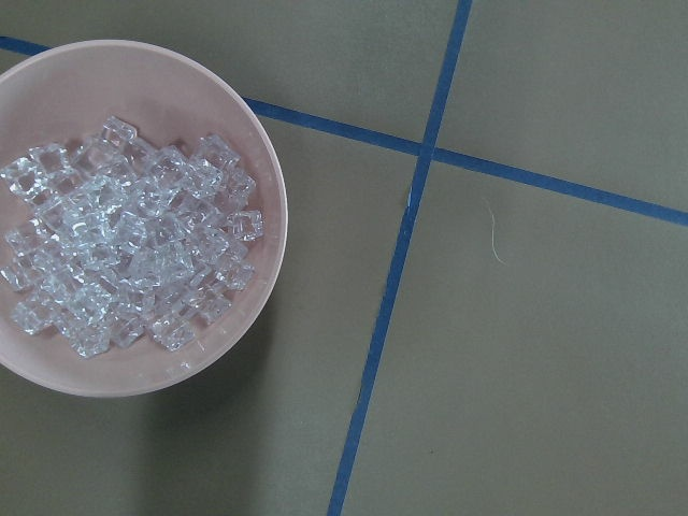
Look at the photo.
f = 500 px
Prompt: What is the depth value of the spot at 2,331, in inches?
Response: About 11.6 in.

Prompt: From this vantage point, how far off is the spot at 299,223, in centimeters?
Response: Depth: 37.6 cm.

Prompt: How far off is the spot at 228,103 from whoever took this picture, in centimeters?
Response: Somewhere near 29.3 cm.

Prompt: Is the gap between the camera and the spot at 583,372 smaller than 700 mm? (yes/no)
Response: Yes

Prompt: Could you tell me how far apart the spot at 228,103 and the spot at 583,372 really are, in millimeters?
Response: Around 321 mm, point to point.

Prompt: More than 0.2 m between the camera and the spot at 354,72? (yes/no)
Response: Yes

